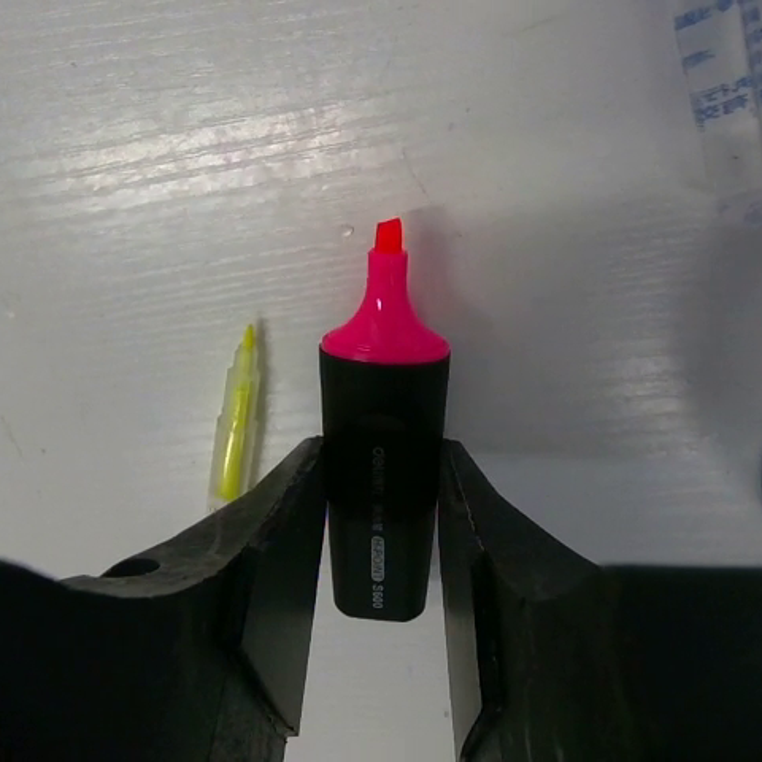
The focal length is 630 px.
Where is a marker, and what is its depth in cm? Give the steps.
Pixel: (383, 361)
Endpoints: (323, 419), (443, 419)
Size in pixels = 443 − 323 = 120 px
Real size ≈ 2.6 cm
Depth = focal length × real size / size in pixels = 630 × 2.6 / 120 = 13.7 cm
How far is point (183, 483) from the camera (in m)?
0.166
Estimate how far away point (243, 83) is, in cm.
12.8
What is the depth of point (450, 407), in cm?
15.1
